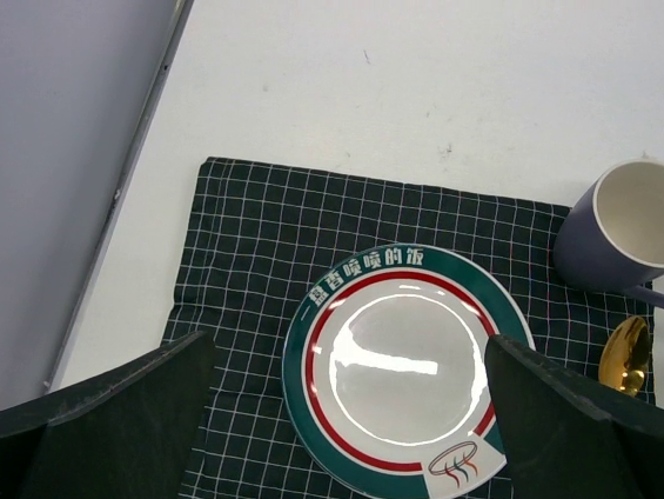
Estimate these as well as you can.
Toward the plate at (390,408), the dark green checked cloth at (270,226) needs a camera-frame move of 10.1 cm right, 14.7 cm down and 3.8 cm back.
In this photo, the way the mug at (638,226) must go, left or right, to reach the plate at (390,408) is left.
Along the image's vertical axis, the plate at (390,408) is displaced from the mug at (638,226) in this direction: down.
